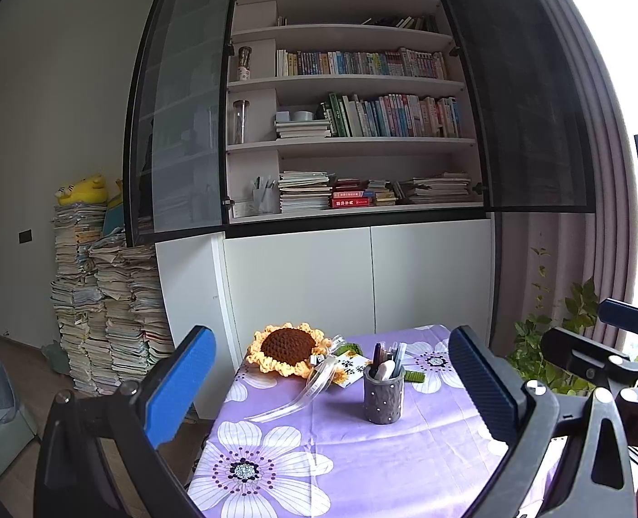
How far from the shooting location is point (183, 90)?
0.604 metres

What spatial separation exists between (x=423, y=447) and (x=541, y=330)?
601 mm

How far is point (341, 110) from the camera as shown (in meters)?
1.024

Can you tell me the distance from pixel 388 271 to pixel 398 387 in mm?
608

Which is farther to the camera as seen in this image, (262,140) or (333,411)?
(262,140)

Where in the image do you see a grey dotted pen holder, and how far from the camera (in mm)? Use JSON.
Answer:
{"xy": [383, 398], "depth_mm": 402}

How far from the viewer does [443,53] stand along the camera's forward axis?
98.1cm

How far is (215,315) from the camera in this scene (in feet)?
2.987

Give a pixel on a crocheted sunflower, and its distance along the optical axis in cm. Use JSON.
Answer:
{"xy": [289, 348], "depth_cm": 61.3}

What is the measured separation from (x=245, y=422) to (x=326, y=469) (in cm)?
18.5

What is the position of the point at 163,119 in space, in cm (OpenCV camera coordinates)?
(-37.6, -32.3, 52.5)

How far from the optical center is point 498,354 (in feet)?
3.342

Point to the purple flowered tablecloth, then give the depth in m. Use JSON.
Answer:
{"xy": [357, 460], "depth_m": 0.334}

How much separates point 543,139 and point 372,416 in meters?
0.921

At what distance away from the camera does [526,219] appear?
2.703ft

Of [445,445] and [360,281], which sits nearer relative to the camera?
[445,445]

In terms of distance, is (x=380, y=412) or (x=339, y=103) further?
(x=339, y=103)

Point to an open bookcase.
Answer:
(353, 134)

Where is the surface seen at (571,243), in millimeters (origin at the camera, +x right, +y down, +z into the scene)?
(800, -41, 615)

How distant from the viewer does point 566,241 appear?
625mm

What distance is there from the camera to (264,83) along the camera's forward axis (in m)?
0.899
